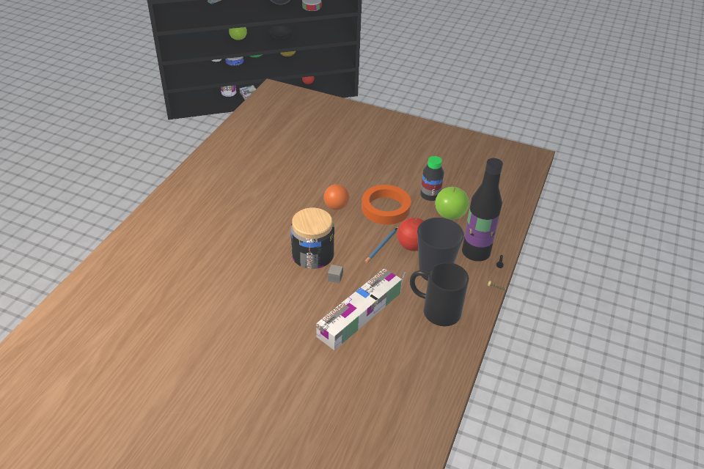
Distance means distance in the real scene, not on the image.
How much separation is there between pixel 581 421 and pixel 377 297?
3.658 ft

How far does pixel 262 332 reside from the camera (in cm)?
129.2

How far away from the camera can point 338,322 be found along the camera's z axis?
4.142ft

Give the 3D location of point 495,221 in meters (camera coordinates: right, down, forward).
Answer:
(0.282, -0.025, 1.379)

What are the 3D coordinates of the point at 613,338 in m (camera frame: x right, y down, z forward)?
(0.875, 0.347, 2.344)

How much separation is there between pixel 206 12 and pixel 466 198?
2.00 meters

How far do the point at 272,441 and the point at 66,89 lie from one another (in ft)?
9.08

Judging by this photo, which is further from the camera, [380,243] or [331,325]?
[380,243]

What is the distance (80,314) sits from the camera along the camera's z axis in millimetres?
1311

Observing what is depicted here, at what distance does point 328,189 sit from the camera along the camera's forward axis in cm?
152.4

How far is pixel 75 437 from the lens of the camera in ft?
3.69

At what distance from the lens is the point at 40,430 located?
1.13 m

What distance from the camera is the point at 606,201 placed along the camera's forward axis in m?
2.87

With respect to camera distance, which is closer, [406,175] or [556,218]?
[406,175]

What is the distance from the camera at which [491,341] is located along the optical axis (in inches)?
91.22

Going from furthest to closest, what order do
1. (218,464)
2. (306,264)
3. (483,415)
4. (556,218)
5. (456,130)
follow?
1. (556,218)
2. (483,415)
3. (456,130)
4. (306,264)
5. (218,464)

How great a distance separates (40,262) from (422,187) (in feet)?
5.25
